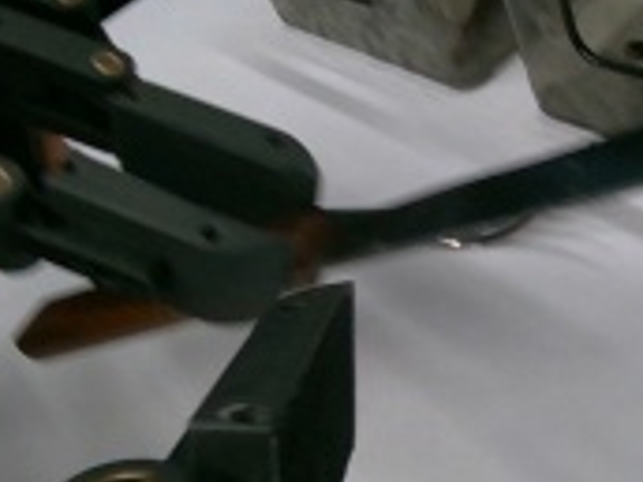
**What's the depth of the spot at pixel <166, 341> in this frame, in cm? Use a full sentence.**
The spot at pixel <166, 341> appears at a camera distance of 28.6 cm.

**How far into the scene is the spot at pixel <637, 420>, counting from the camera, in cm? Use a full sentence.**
The spot at pixel <637, 420> lies at roughly 18.1 cm from the camera.

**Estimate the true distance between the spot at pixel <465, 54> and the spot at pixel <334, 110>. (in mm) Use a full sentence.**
The Euclidean distance from the spot at pixel <465, 54> to the spot at pixel <334, 110> measures 66 mm.

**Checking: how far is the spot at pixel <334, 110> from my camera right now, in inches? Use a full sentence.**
From where the picture was taken, the spot at pixel <334, 110> is about 13.5 in away.

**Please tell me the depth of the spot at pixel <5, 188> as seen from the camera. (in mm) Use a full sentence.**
The z-distance from the camera to the spot at pixel <5, 188> is 143 mm.

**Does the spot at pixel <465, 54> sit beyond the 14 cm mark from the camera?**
Yes.

